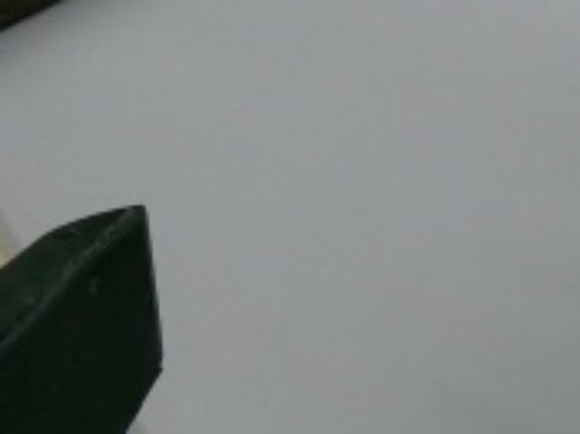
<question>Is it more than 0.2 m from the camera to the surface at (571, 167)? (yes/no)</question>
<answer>Yes.</answer>
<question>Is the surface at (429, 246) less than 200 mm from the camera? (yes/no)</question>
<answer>No.</answer>
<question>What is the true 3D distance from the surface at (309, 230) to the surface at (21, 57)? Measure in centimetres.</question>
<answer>25.8 cm.</answer>
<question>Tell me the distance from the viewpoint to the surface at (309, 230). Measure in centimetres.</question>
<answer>29.3 cm.</answer>
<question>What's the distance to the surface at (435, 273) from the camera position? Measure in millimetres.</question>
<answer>260 mm.</answer>
